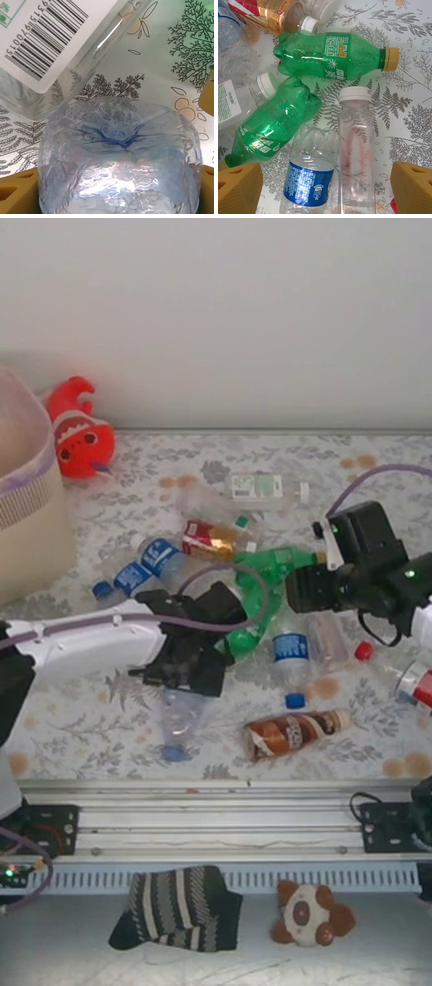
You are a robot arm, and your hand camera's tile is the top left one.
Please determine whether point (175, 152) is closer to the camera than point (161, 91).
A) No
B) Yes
B
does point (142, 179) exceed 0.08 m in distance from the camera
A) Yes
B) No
B
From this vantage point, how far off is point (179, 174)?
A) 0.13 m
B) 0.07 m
B
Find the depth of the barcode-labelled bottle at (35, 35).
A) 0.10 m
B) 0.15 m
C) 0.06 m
C
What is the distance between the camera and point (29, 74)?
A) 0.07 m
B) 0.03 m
A
